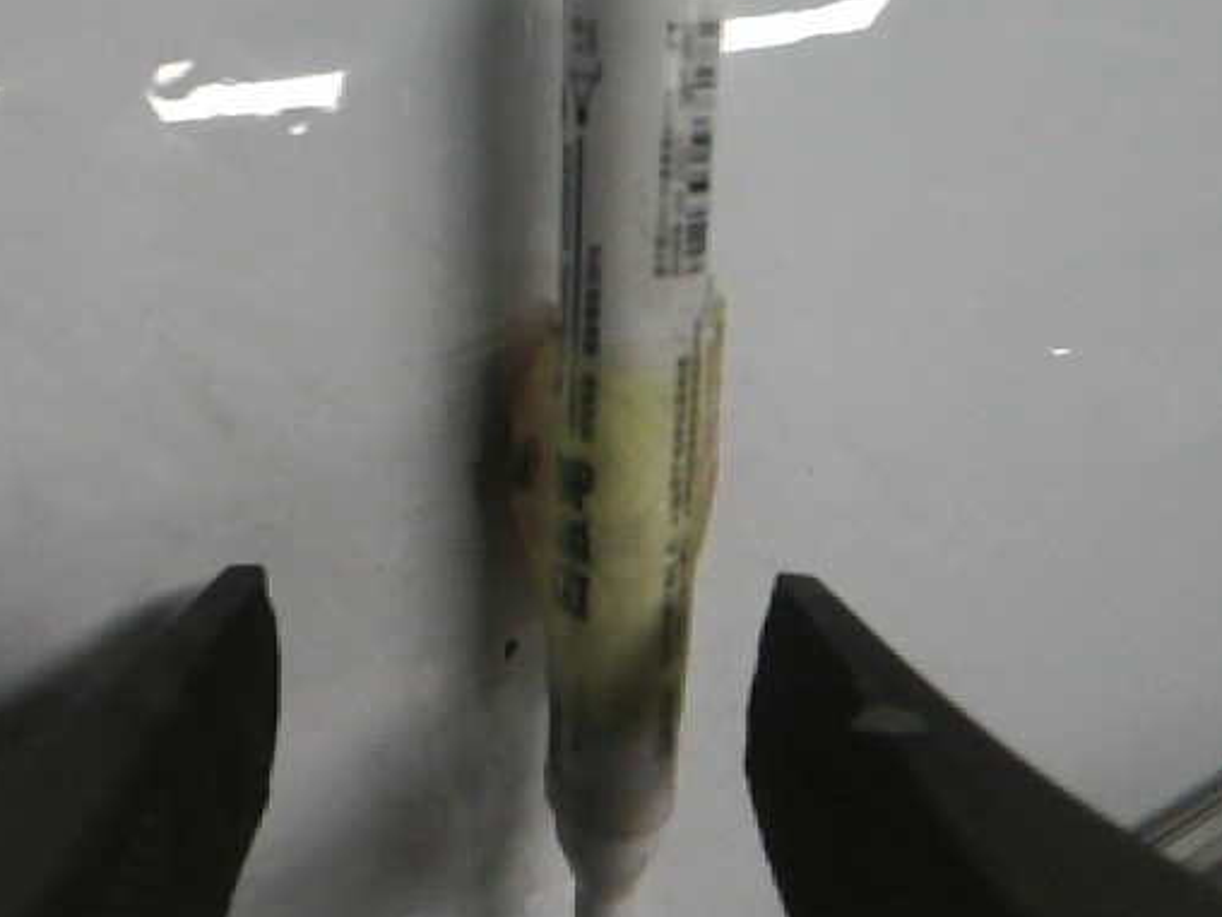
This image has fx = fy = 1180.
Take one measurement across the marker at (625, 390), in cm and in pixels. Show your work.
Physical size ≈ 1.8 cm
Opposite edges: (560, 388), (719, 394)
Size in pixels = √((719 - 560)² + (394 - 388)²) = 159 px
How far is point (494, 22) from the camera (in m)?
0.13
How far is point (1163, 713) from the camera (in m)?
0.24
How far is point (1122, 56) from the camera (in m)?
0.18
